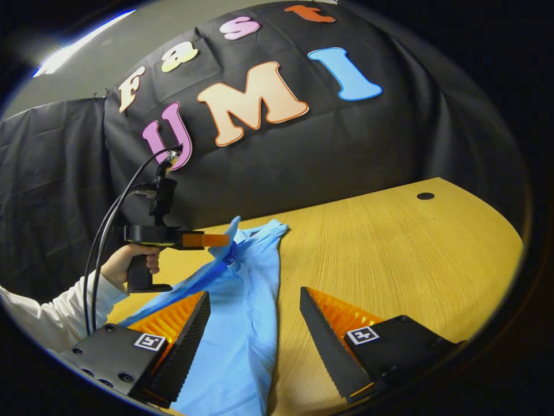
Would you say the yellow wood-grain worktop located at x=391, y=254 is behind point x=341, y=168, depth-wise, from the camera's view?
No
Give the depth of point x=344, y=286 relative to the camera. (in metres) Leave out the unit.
0.238
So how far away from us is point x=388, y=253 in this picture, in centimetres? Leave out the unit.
26.9
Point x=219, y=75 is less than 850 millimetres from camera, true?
Yes
